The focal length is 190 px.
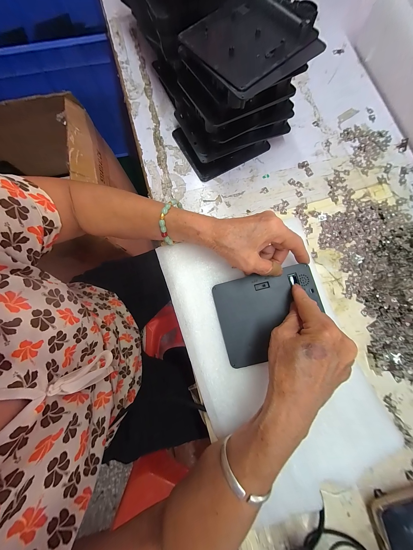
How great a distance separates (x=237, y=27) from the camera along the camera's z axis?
0.228 m

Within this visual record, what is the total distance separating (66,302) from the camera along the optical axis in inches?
9.41

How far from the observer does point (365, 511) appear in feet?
0.737

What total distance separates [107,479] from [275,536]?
3.561 feet

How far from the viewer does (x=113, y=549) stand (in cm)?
19.7

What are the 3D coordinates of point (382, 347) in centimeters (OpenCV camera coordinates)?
(23.6, 9.8, 25.6)

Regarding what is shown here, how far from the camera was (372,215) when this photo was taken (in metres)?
0.292

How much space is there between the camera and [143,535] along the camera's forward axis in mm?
201

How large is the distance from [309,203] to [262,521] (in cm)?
41.5

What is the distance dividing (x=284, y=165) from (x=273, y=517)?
18.50 inches

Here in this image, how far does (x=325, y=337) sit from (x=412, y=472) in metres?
0.240

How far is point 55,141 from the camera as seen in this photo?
61.1cm

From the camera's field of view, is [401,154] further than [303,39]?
Yes

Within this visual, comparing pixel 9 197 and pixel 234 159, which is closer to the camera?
pixel 9 197

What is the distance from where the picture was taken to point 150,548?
192mm

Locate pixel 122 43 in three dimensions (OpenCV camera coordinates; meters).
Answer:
(-0.161, -0.443, 0.366)

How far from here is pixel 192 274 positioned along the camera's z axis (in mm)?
270

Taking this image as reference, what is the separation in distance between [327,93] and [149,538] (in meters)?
0.677

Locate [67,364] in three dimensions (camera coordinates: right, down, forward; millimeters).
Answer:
(-169, 109, 231)

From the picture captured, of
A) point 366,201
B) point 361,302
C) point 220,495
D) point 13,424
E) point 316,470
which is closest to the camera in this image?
point 13,424

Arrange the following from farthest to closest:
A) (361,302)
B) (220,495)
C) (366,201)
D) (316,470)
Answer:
(366,201), (361,302), (316,470), (220,495)

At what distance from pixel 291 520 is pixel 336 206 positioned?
0.420m

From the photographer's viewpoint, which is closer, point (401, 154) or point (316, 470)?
point (316, 470)
